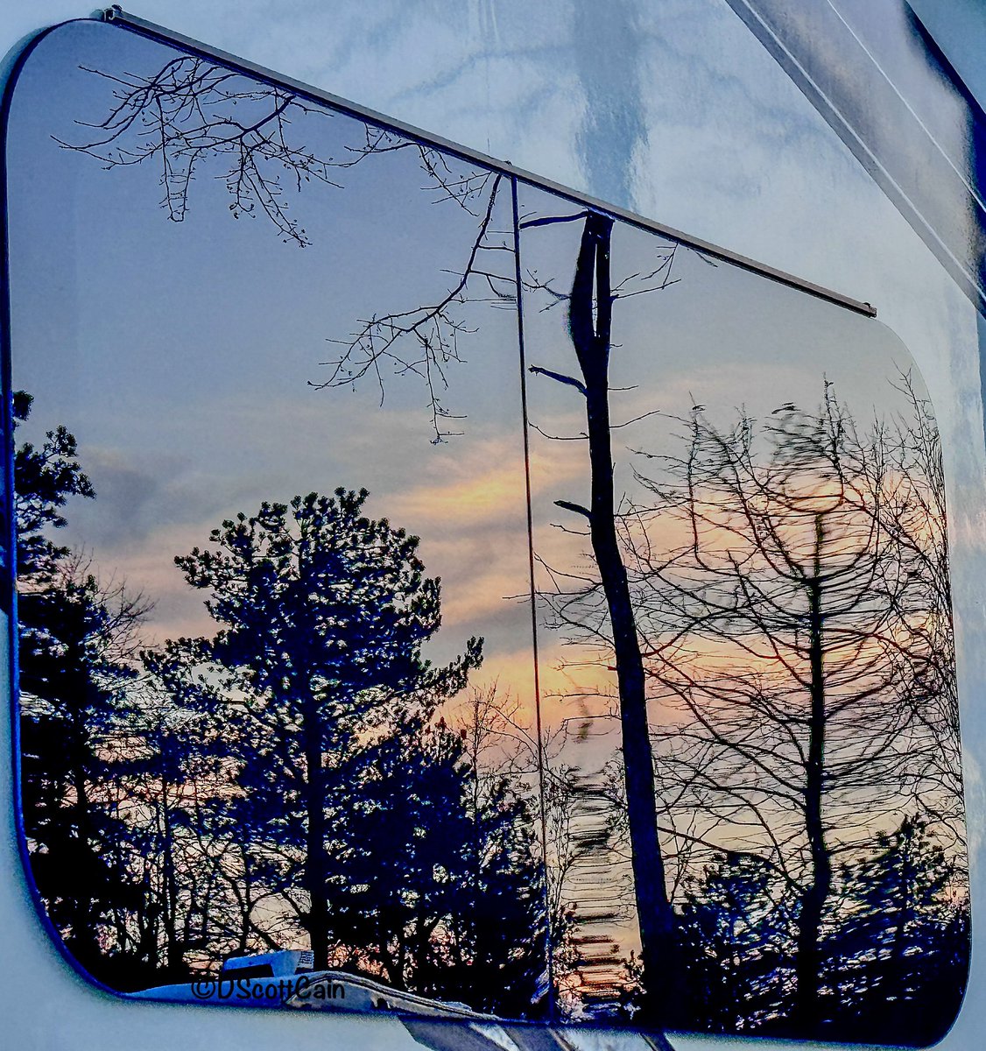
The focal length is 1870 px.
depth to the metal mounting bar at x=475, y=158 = 1.28 meters
